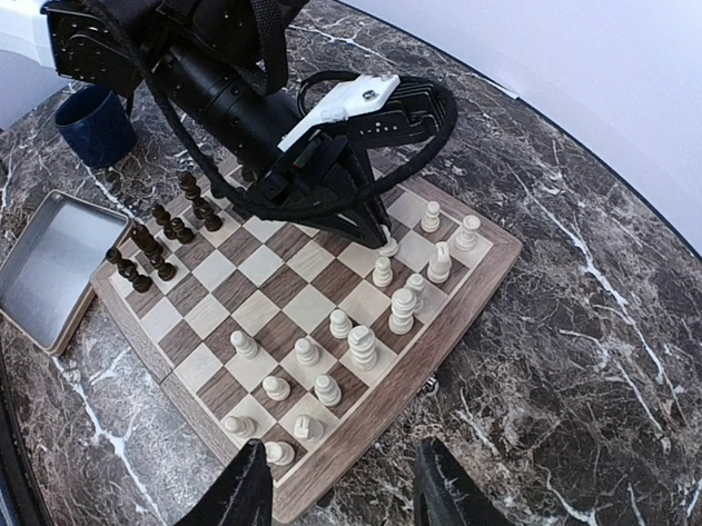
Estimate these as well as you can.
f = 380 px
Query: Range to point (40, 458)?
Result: Around 0.243 m.
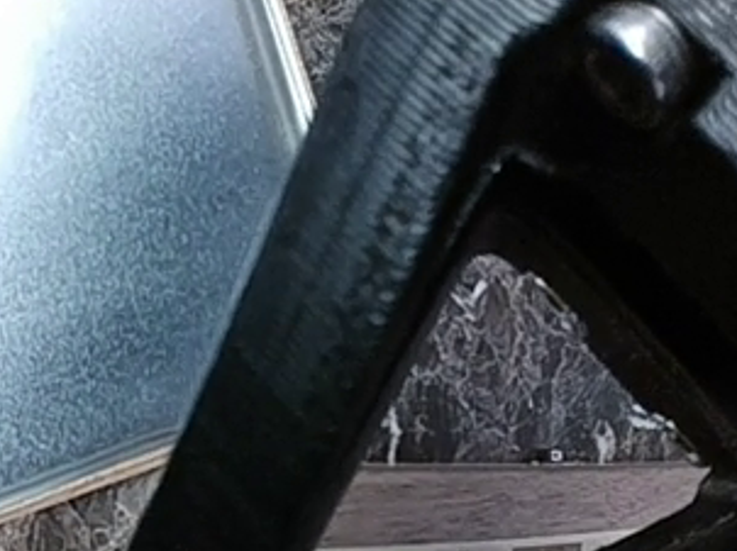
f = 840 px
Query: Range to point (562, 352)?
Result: Around 0.309 m.
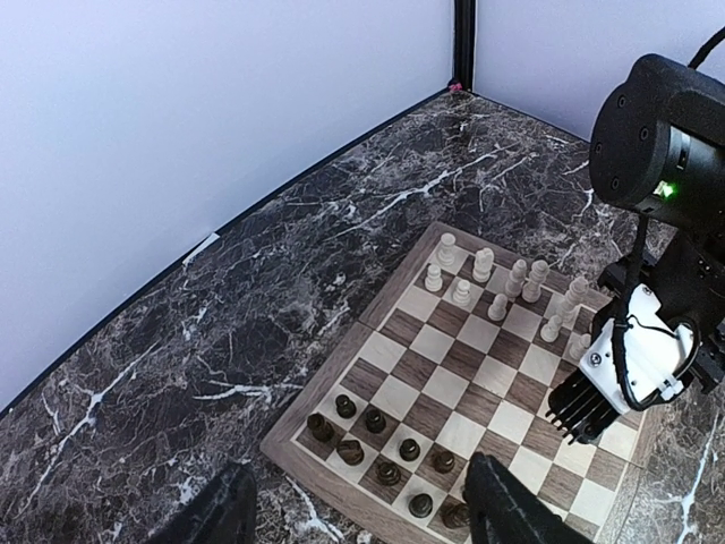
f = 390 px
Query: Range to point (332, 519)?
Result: Around 0.268 m.
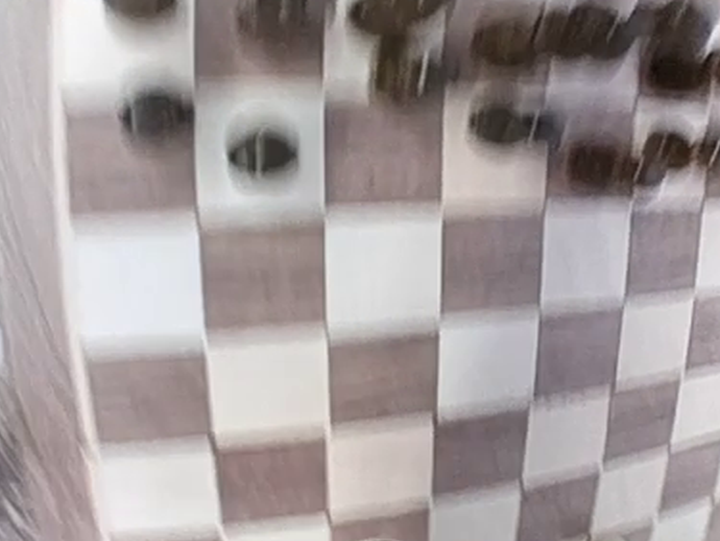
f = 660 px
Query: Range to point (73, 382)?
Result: Around 0.151 m.
